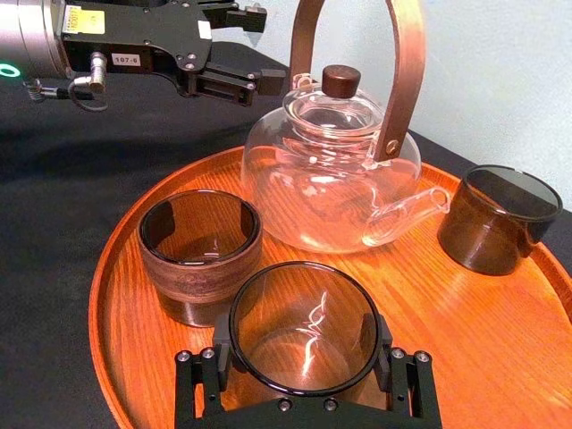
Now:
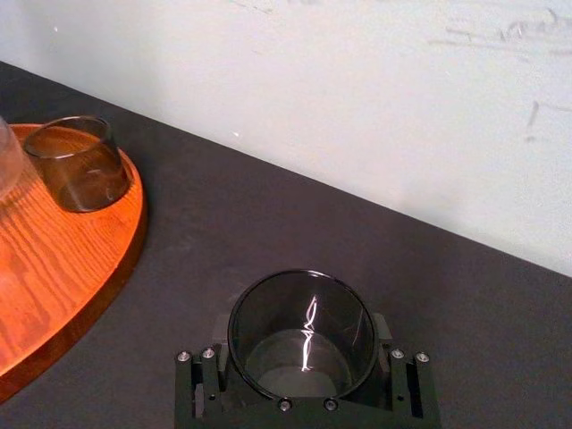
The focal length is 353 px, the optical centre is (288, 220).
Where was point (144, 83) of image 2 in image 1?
[495, 129]
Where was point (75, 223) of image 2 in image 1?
[478, 283]
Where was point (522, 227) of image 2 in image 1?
out of view
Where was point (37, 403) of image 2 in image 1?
out of view
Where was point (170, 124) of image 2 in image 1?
hidden
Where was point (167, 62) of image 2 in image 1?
[557, 115]
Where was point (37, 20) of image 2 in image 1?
[375, 44]
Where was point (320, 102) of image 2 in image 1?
out of view
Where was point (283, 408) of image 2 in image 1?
on the gripper
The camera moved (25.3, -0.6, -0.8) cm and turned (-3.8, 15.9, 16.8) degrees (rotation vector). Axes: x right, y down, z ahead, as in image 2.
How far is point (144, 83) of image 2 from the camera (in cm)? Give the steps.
Same point in image 1: (495, 129)
Lens distortion: small
With the camera's turn undone = (495, 129) rotated by (3.8, -15.9, -16.8) degrees = (349, 76)
Shift in x = 349 − 144 = 205 px
Pixels from centre = 349 − 288 = 61 px
Depth = (focal length × move right − pixels from centre × move ahead) / shift = (353 × 25.3 − 61 × (-0.8)) / 205 = (8930.9 − (-48.8)) / 205 = 8979.7 / 205 = 43.8 cm
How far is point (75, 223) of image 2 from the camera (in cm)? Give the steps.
Same point in image 1: (478, 283)
Lens distortion: small
With the camera's turn undone = (478, 283) rotated by (3.8, -15.9, -16.8) degrees = (372, 216)
Shift in x = 372 − 75 = 297 px
Pixels from centre = 372 − 288 = 84 px
Depth = (focal length × move right − pixels from centre × move ahead) / shift = (353 × 25.3 − 84 × (-0.8)) / 297 = (8930.9 − (-67.2)) / 297 = 8998.1 / 297 = 30.3 cm
